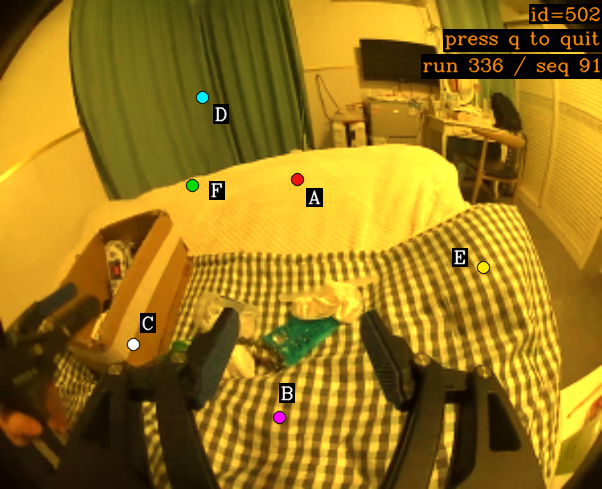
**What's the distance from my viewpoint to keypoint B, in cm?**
About 19.8 cm.

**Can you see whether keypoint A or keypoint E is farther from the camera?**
Keypoint A.

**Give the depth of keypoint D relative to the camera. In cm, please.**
About 162.6 cm.

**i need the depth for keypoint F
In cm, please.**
About 65.2 cm.

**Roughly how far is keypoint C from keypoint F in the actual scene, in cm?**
About 55.5 cm.

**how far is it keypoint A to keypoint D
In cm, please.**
About 187.8 cm.

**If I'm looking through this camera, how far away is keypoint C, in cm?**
About 22.3 cm.

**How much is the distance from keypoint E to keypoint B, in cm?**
About 29.2 cm.

